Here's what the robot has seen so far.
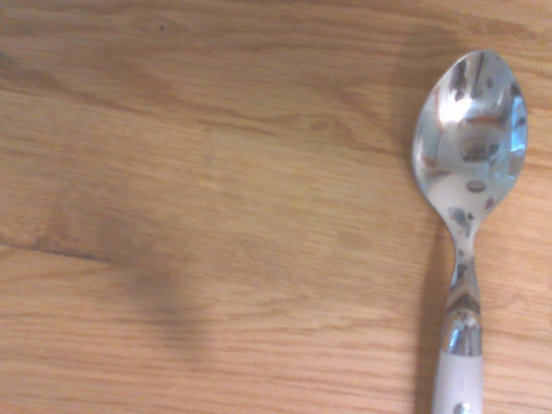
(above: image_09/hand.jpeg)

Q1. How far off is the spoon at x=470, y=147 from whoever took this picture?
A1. approximately 16.0 cm

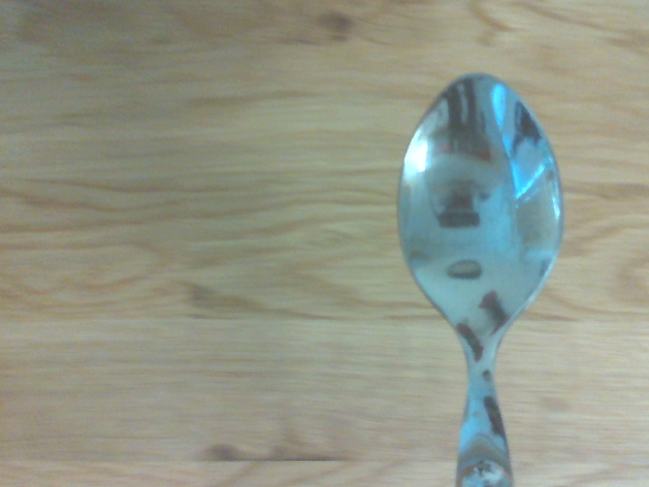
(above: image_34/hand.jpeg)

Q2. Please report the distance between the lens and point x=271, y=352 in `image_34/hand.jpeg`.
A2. approximately 25.6 cm

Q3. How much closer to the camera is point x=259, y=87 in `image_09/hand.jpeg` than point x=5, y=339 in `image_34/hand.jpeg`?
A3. 9.3 cm

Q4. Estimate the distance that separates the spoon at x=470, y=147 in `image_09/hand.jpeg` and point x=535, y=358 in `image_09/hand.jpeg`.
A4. approximately 7.3 cm

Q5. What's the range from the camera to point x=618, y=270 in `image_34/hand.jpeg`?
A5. approximately 25.4 cm

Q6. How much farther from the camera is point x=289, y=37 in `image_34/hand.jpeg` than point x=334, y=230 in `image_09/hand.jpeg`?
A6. 8.3 cm

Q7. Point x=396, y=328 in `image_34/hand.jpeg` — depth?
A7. approximately 25.6 cm

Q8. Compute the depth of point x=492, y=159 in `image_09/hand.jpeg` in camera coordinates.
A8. approximately 15.9 cm

